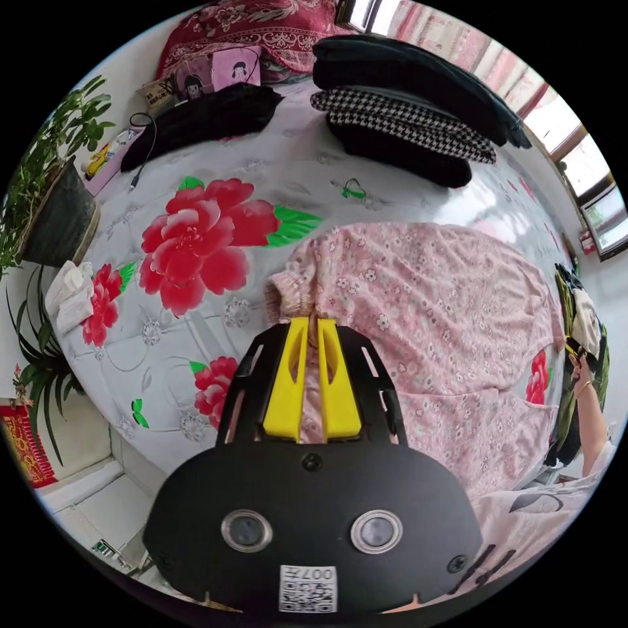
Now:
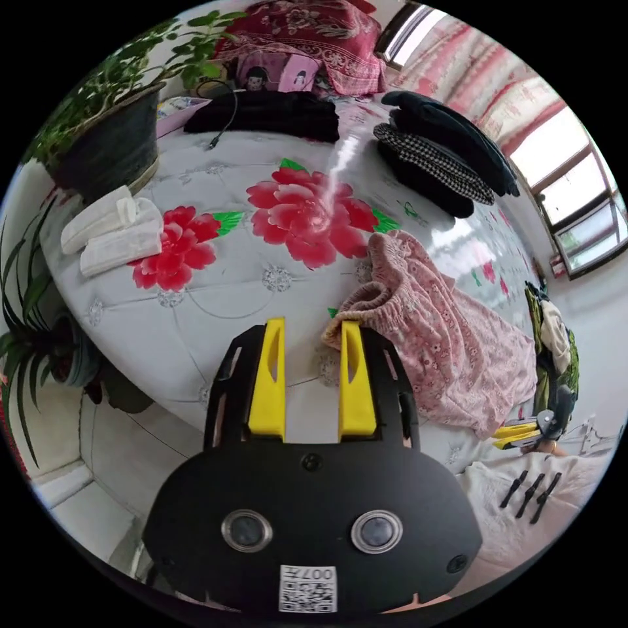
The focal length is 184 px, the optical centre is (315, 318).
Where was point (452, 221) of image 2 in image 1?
[442, 194]
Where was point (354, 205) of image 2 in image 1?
[248, 211]
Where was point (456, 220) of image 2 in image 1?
[451, 191]
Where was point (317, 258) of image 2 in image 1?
[184, 302]
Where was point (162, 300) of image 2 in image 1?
[95, 354]
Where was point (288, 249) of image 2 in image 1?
[161, 297]
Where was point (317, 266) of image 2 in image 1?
[183, 312]
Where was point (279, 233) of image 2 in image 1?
[157, 280]
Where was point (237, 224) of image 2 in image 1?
[131, 277]
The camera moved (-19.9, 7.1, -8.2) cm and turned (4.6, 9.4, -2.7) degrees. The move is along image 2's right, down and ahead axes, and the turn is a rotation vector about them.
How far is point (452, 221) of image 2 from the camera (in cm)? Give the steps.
Match in image 1: (442, 194)
Lens distortion: too large to triangulate
Depth by eye ≈ 44.3 cm
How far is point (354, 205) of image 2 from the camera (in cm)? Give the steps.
Match in image 1: (248, 211)
Lens distortion: too large to triangulate
Depth by eye ≈ 30.3 cm
